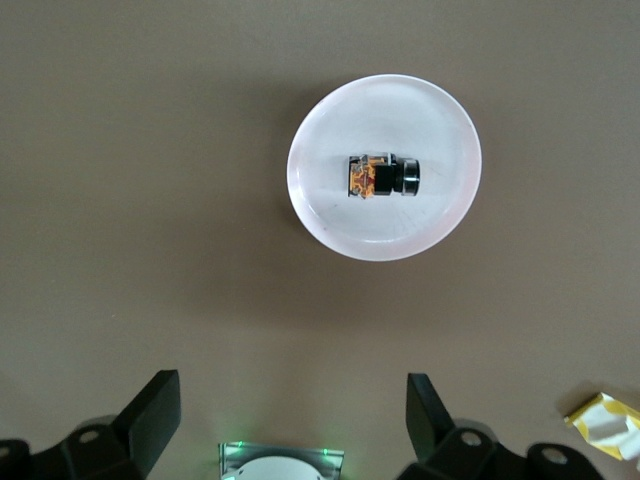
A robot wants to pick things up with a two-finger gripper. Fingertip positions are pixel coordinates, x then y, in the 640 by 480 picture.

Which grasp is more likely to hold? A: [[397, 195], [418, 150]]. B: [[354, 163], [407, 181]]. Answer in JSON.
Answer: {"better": "A", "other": "too_narrow"}

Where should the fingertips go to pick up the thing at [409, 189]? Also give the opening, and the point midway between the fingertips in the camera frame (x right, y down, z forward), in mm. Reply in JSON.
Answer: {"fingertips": [[380, 143], [381, 199]], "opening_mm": 56, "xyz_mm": [57, -68, 379]}

